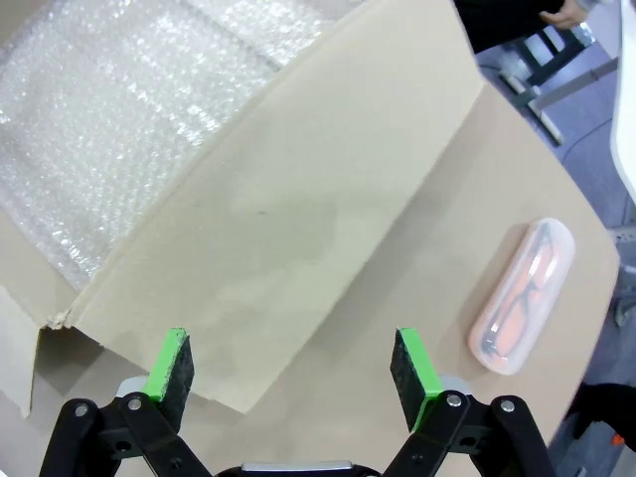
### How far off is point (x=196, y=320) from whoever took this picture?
17.5 cm

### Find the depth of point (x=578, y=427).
148.9 cm

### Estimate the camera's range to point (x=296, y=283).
20.9 cm

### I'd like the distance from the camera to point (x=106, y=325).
14.4 cm

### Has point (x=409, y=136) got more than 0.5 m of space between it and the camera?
nope

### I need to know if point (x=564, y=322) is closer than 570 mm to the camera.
yep

